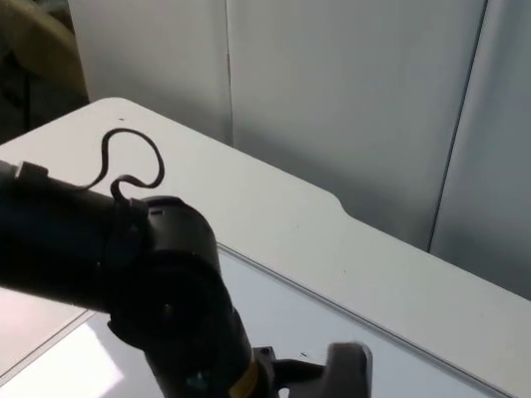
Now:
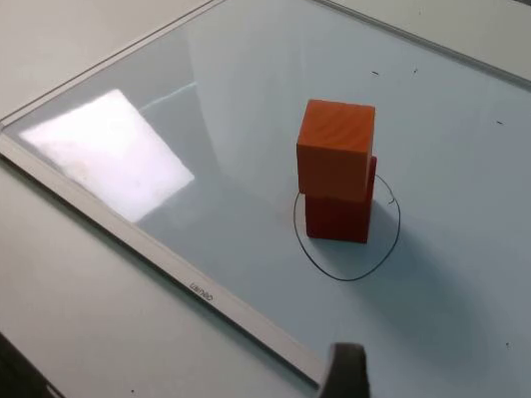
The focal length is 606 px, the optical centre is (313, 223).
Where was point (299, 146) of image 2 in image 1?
out of view
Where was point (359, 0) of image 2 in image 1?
[288, 260]
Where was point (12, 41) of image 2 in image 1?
out of view
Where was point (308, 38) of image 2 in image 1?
[239, 311]
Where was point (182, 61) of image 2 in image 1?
[113, 346]
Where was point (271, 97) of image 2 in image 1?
hidden
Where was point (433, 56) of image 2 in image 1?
[357, 331]
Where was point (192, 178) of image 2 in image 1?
out of view
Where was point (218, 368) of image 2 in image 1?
out of view
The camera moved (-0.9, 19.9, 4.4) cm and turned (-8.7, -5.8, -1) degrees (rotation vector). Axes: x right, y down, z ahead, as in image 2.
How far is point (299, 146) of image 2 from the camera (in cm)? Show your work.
Match in image 1: out of view, so can't triangulate
Depth ≈ 40.7 cm
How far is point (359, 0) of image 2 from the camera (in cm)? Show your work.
Match in image 1: (288, 260)
Lens distortion: small
Without the rotation = (288, 260) rotated by (8.7, 5.8, 1) degrees = (350, 168)
Disparity in y = 168 - 0 = 168 px
Pixels from centre = 168 - 223 = -55 px
Depth = (focal length × move down - pixels from centre × move ahead) / disparity = (606 × 19.9 - (-55) × 4.4) / 168 = (12059.4 - (-242)) / 168 = 12301.4 / 168 = 73.2 cm
